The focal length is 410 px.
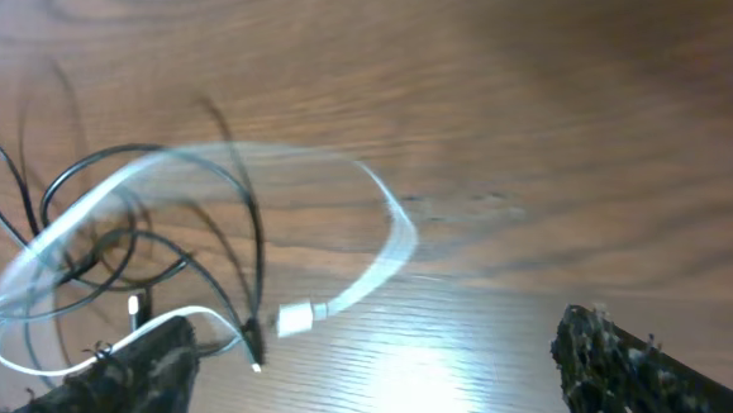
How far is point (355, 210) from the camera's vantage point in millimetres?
266

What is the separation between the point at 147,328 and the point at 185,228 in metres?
0.10

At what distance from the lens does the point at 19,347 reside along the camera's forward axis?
16.78 inches

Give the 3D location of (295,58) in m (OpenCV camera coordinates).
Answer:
(-0.048, -0.101, 0.280)

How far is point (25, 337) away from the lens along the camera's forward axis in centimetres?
42.1

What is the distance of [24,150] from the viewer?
16.22 inches

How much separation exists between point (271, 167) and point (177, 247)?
112mm

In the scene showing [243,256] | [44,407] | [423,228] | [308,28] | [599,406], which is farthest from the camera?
[243,256]

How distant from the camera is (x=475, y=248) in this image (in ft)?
0.77

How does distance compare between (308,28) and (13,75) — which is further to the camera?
(13,75)

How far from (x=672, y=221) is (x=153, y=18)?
386 mm

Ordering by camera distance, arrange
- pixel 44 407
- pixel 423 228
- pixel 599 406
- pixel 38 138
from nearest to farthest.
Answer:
pixel 44 407
pixel 599 406
pixel 423 228
pixel 38 138

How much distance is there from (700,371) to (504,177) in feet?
0.43

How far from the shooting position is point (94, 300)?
37.5 centimetres

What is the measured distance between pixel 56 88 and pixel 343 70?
1.009ft

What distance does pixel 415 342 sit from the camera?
0.826ft

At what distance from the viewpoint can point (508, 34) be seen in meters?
0.23

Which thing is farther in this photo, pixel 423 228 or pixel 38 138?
pixel 38 138

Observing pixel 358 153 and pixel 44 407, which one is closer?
pixel 44 407

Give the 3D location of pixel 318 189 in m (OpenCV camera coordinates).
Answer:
(-0.032, -0.012, 0.276)

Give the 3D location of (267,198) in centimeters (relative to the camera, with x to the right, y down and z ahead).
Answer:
(-7.0, -0.6, 29.3)

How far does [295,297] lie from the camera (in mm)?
286

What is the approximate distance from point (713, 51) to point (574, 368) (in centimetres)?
18.8
